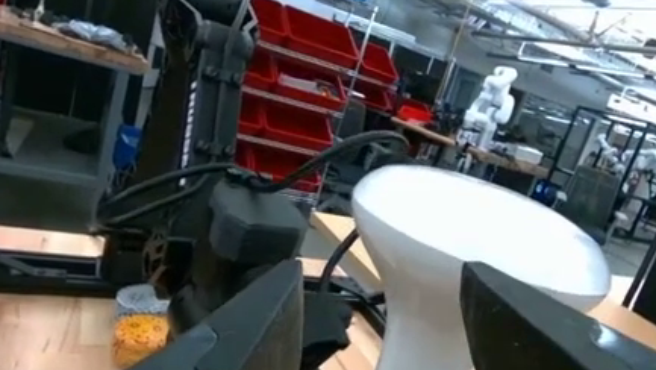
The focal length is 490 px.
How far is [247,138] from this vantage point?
3.422 metres

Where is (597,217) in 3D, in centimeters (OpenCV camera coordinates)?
(258.0, 31.1, 461.7)

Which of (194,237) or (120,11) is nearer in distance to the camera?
(194,237)

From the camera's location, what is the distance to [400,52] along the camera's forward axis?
4.870 m

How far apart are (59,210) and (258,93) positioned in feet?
4.858

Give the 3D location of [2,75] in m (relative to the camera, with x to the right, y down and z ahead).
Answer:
(-1.579, -0.533, 2.387)

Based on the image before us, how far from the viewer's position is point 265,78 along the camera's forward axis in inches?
131.78

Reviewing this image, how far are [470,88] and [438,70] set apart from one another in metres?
0.409

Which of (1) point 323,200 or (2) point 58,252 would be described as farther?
(1) point 323,200

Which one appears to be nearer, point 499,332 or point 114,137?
point 499,332

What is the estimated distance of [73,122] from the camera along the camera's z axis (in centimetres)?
298.6

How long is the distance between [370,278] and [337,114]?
2.804 meters

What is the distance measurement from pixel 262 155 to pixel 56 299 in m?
2.984

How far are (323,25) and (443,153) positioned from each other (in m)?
1.336

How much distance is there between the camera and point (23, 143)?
252.2 cm

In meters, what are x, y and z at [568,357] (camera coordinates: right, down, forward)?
(0.032, 0.023, 0.064)

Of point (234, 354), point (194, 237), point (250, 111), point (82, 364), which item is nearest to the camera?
point (234, 354)

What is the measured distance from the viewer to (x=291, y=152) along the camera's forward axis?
11.756ft

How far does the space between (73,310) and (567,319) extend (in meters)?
0.600

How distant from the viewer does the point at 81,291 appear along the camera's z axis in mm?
589

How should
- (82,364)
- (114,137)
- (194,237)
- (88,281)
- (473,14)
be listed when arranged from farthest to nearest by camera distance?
(473,14), (114,137), (88,281), (82,364), (194,237)

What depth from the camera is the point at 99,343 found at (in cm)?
52.2

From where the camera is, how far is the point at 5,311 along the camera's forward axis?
1.723ft
